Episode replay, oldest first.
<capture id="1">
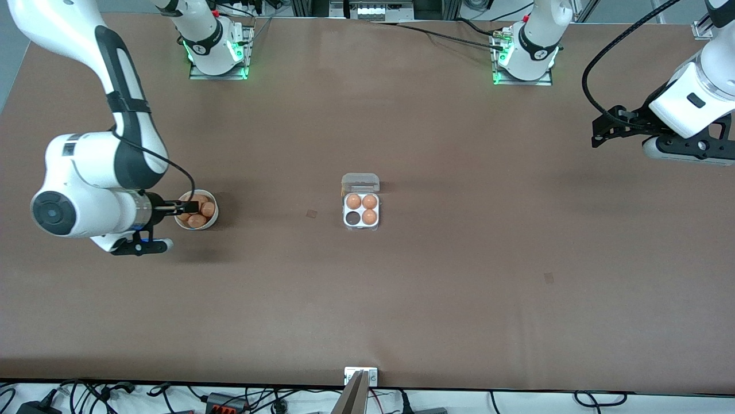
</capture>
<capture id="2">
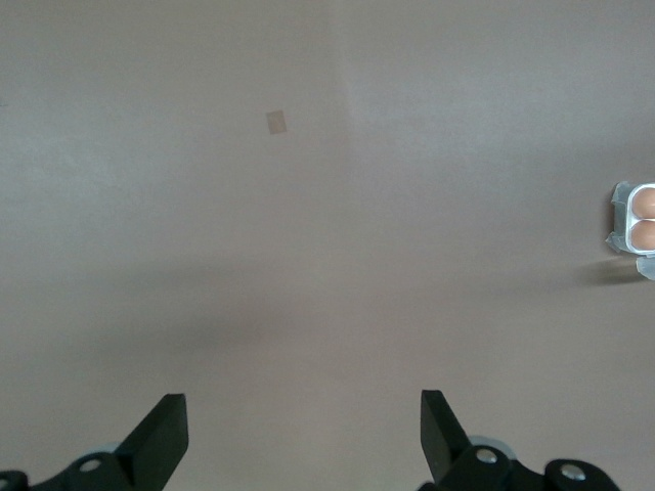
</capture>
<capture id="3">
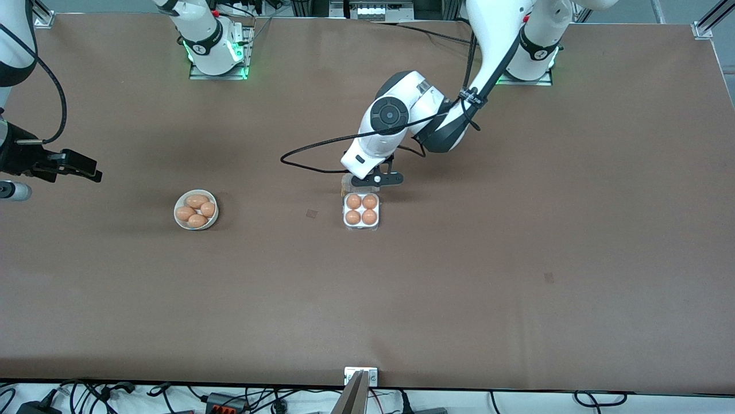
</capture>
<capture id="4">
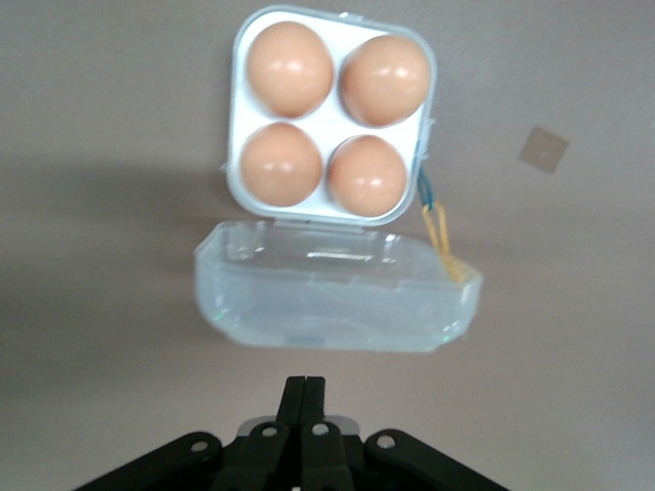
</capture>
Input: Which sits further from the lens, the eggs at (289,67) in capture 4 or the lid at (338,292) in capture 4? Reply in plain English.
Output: Comparing the lid at (338,292) in capture 4 with the eggs at (289,67) in capture 4, the object at greater depth is the eggs.
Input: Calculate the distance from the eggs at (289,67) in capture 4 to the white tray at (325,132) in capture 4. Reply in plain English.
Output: The distance of the eggs at (289,67) in capture 4 from the white tray at (325,132) in capture 4 is about 3.9 cm.
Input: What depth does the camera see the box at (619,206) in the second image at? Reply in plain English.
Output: The camera sees the box at (619,206) in the second image at a depth of 56.4 cm.
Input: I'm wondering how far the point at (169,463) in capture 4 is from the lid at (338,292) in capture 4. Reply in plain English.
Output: The distance of the lid at (338,292) in capture 4 from the point at (169,463) in capture 4 is about 7.6 cm.
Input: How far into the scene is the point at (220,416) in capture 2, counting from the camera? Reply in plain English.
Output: The distance between the lens and the point at (220,416) in capture 2 is 61.8 cm.
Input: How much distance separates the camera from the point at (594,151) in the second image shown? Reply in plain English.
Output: The camera sees the point at (594,151) in the second image shown at a depth of 56.4 cm.
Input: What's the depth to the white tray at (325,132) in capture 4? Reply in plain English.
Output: The camera sees the white tray at (325,132) in capture 4 at a depth of 20.8 cm.
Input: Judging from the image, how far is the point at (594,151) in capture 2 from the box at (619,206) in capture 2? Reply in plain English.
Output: The actual distance between the point at (594,151) in capture 2 and the box at (619,206) in capture 2 is close to 8.6 cm.
